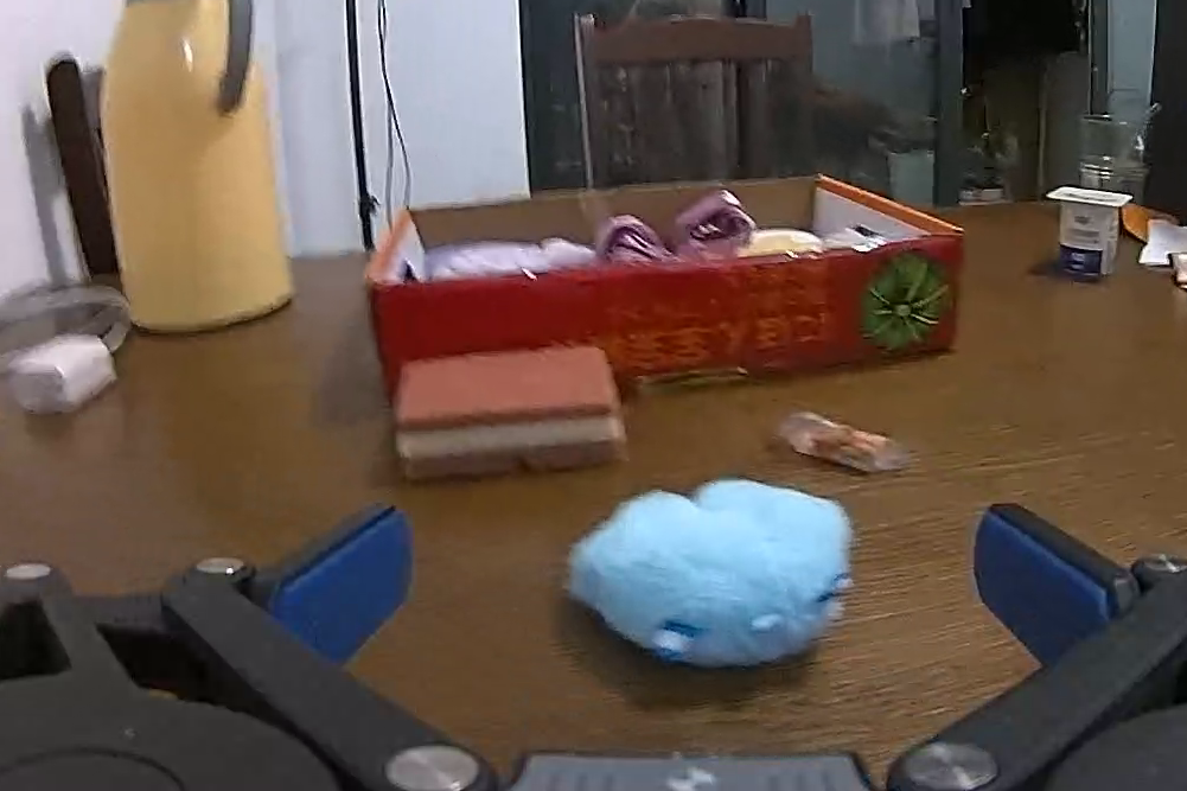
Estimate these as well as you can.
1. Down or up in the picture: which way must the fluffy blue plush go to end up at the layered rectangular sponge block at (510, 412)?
up
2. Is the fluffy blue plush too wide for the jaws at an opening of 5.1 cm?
yep
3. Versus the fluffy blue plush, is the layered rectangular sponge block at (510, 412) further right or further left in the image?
left
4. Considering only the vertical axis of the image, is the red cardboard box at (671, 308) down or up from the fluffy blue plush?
up
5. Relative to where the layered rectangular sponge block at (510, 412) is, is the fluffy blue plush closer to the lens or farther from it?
closer
